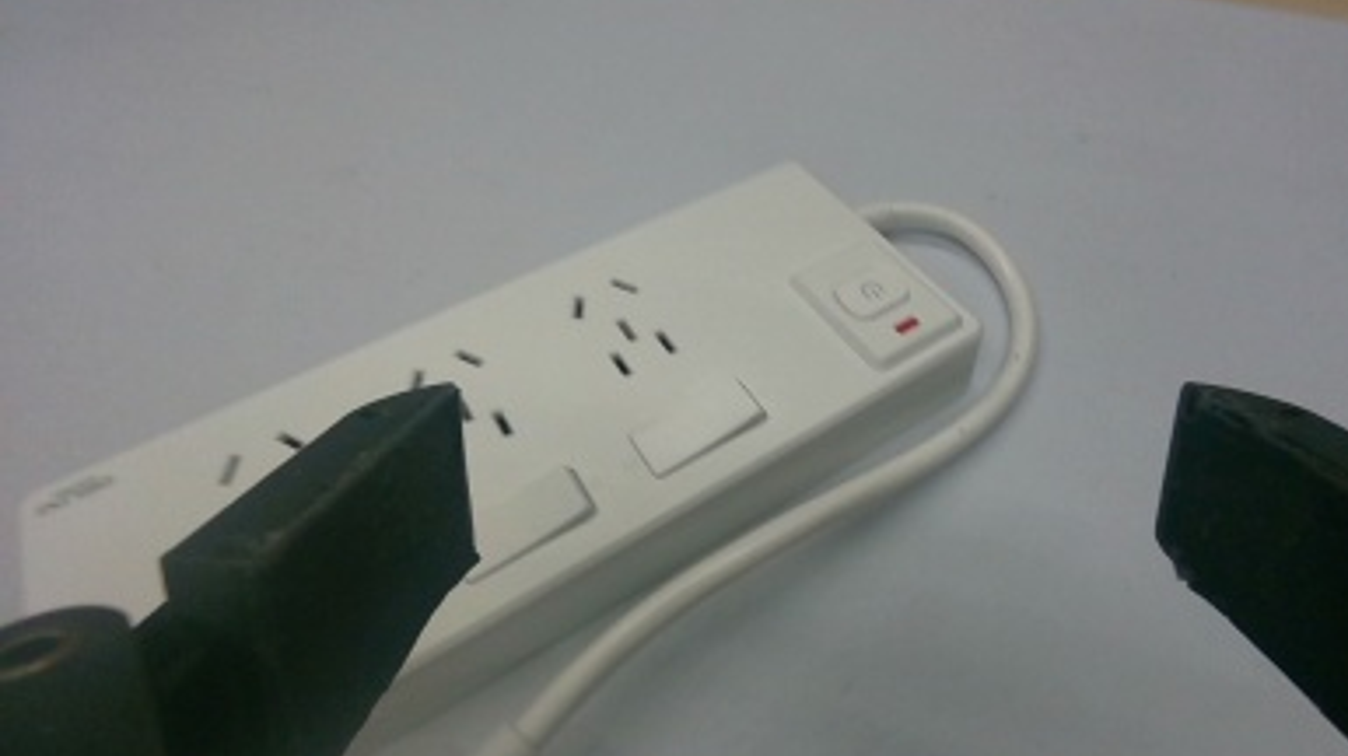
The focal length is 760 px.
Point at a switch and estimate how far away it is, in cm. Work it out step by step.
Location: (712, 411)
Endpoints: (643, 453), (749, 392)
Apparent size = sqrt((749 - 643)^2 + (453 - 392)^2) = 122 px
True size: about 2.9 cm
Distance = focal length * true size / apparent size = 760 * 2.9 / 122 = 18.1 cm
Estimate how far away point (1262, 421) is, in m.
0.078
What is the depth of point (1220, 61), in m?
0.307
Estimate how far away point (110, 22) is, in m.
0.358
